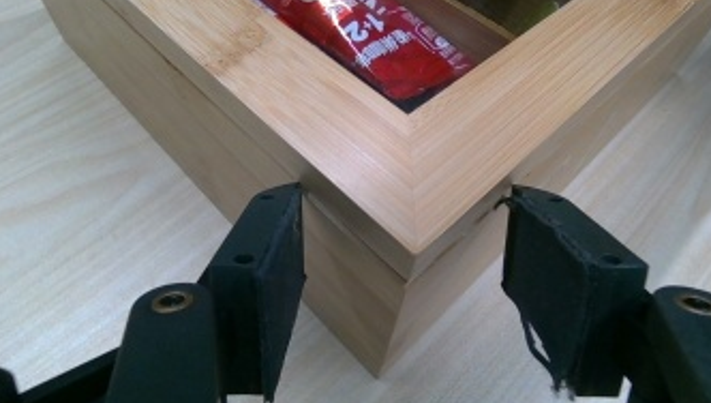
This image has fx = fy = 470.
Find out if the spot at pixel 367,172 is farther than 190 millimetres from the camera
1. Yes
2. No
2
Please tell me the depth of the spot at pixel 195,78 as seen from the camera.
1. 41 millimetres
2. 68 millimetres
3. 112 millimetres
3
What's the as-the-crow-flies distance from the spot at pixel 542,271 to the spot at pixel 270,271?
1. 65 millimetres
2. 45 millimetres
2
The spot at pixel 268,384 — depth?
1. 157 millimetres
2. 74 millimetres
2
Is the spot at pixel 270,271 nearer to the camera than the spot at pixel 11,114, or the other way round?
1. the spot at pixel 11,114
2. the spot at pixel 270,271
2
How far back from the lens is the spot at pixel 542,271?
1. 78 millimetres
2. 144 millimetres
1
If I'm looking through this camera, how far away is the spot at pixel 292,284?
1. 29 millimetres
2. 50 millimetres
3. 85 millimetres
4. 17 millimetres
3
